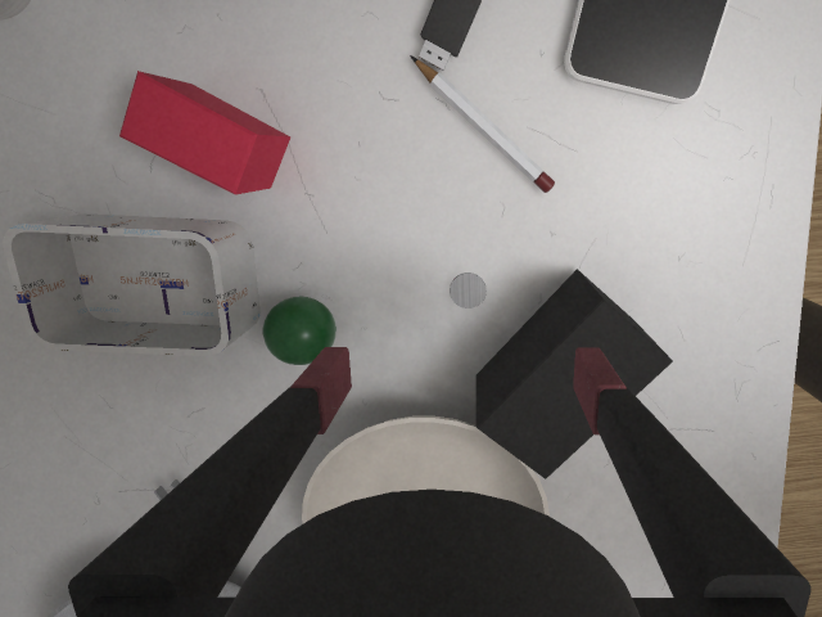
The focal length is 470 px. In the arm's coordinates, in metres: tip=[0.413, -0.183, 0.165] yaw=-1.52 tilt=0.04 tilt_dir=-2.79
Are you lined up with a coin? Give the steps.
Coin: at (468, 291)
Where the gripper would land: (466, 286)
Error right in the image: about 0.001 m
Error up in the image: about -0.003 m
Image right, in the arm's axes = (cos(yaw), sin(yaw)) = (cos(-1.52), sin(-1.52)) = (0.051, -0.999)
Image up, in the arm's axes = (-sin(yaw), cos(yaw)) = (0.999, 0.051)
Move = error right * image right + error up * image up = 0.001 * (0.051, -0.999) + (-0.003) * (0.999, 0.051) = (-0.003, -0.001) m
Target = tip + move = (0.413, -0.183) + (-0.003, -0.001) = (0.410, -0.184) m
Length of the move = sqrt((-0.003)^2 + (-0.001)^2) = 0.003 m
Lined up (within 0.02 m)? 0.003 < 0.02, so yes
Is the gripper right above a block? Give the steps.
Block: at (203, 134)
Where the gripper would land: (466, 286)
Error right in the image: about -0.120 m
Error up in the image: about 0.084 m
Image right, in the arm's axes = (cos(yaw), sin(yaw)) = (cos(-1.52), sin(-1.52)) = (0.051, -0.999)
Image up, in the arm's axes = (-sin(yaw), cos(yaw)) = (0.999, 0.051)
Move = error right * image right + error up * image up = -0.120 * (0.051, -0.999) + 0.084 * (0.999, 0.051) = (0.078, 0.124) m
Target = tip + move = (0.413, -0.183) + (0.078, 0.124) = (0.491, -0.059) m
Length of the move = sqrt(0.078^2 + 0.124^2) = 0.146 m
Lined up (within 0.02 m)? 0.146 >= 0.02, so no
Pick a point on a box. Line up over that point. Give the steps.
Box: at (542, 373)
Where the gripper would land: (466, 286)
Error right in the image: about 0.039 m
Error up in the image: about -0.029 m
Image right, in the arm's axes = (cos(yaw), sin(yaw)) = (cos(-1.52), sin(-1.52)) = (0.051, -0.999)
Image up, in the arm's axes = (-sin(yaw), cos(yaw)) = (0.999, 0.051)
Move = error right * image right + error up * image up = 0.039 * (0.051, -0.999) + (-0.029) * (0.999, 0.051) = (-0.027, -0.040) m
Target = tip + move = (0.413, -0.183) + (-0.027, -0.040) = (0.386, -0.223) m
Length of the move = sqrt((-0.027)^2 + (-0.040)^2) = 0.048 m
Lined up already (within 0.02 m)? 0.048 >= 0.02, so no
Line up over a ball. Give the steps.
Ball: at (298, 329)
Where the gripper would land: (466, 286)
Error right in the image: about -0.091 m
Error up in the image: about -0.014 m
Image right, in the arm's axes = (cos(yaw), sin(yaw)) = (cos(-1.52), sin(-1.52)) = (0.051, -0.999)
Image up, in the arm's axes = (-sin(yaw), cos(yaw)) = (0.999, 0.051)
Move = error right * image right + error up * image up = -0.091 * (0.051, -0.999) + (-0.014) * (0.999, 0.051) = (-0.019, 0.090) m
Target = tip + move = (0.413, -0.183) + (-0.019, 0.090) = (0.394, -0.093) m
Length of the move = sqrt((-0.019)^2 + 0.090^2) = 0.092 m
Lined up already (within 0.02 m)? 0.092 >= 0.02, so no
